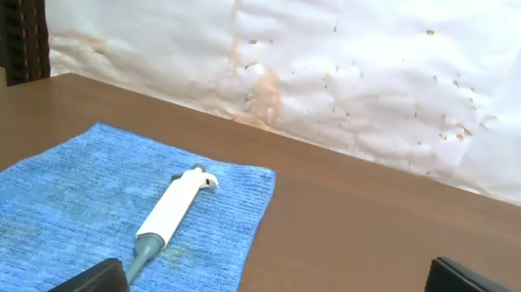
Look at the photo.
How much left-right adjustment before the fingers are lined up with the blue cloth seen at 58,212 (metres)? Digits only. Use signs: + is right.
-0.231
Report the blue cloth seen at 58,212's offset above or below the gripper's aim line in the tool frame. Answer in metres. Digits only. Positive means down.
0.116
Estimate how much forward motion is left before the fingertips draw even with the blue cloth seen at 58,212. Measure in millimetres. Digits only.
179
